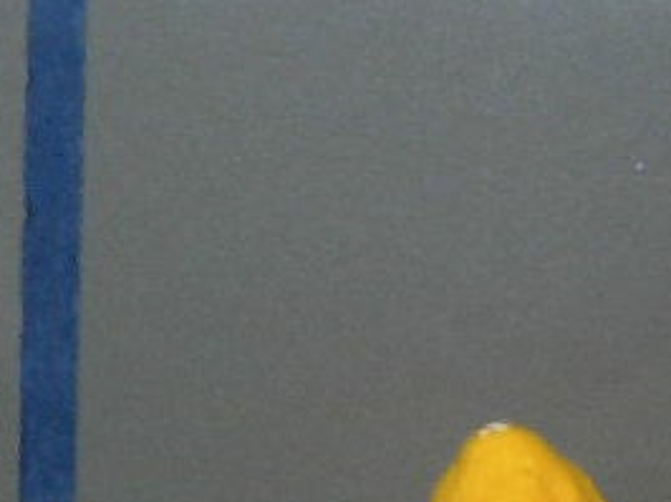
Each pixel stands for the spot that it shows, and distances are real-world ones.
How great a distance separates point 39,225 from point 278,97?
0.045 meters

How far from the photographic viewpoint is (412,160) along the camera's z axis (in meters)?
0.192

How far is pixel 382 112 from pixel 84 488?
0.079 metres

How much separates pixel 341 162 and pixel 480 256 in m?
0.028

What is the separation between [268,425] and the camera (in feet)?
0.638

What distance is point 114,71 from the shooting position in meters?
0.199

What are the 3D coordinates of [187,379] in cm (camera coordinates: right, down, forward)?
(-2.4, 2.1, 19.6)

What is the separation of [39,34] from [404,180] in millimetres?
66

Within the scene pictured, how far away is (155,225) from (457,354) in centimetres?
5.5

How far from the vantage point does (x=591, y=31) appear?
188 mm

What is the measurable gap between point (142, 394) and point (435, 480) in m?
0.050

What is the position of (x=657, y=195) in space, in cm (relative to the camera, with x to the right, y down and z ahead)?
(5.2, -0.9, 18.6)

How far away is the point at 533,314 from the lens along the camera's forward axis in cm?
18.9

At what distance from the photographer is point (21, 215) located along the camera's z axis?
201 millimetres

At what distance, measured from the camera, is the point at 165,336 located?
7.76 inches

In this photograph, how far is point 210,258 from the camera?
0.644 feet

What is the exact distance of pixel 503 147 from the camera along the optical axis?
0.190 metres

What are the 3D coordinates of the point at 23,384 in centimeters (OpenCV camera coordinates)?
(-5.1, 2.2, 20.0)
